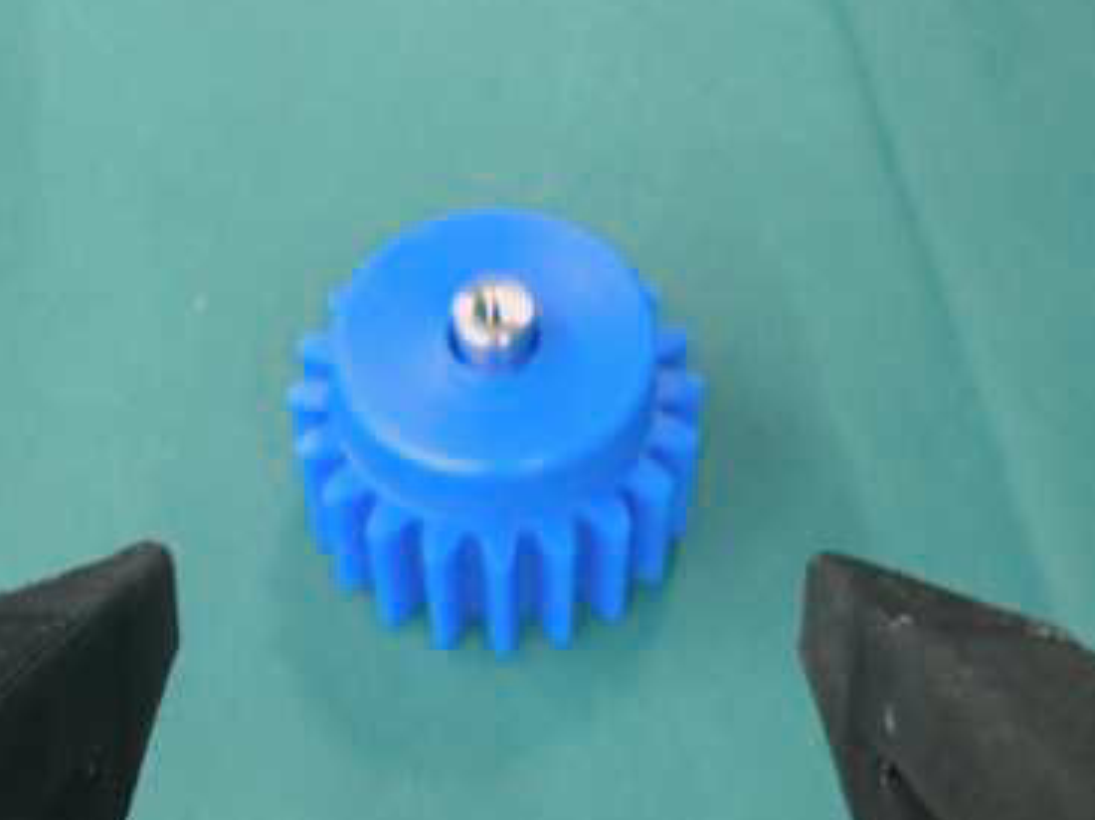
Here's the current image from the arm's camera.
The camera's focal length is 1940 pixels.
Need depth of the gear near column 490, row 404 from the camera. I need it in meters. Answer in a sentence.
Looking through the camera, the gear near column 490, row 404 is about 0.284 meters away.

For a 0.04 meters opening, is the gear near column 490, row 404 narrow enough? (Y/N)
N

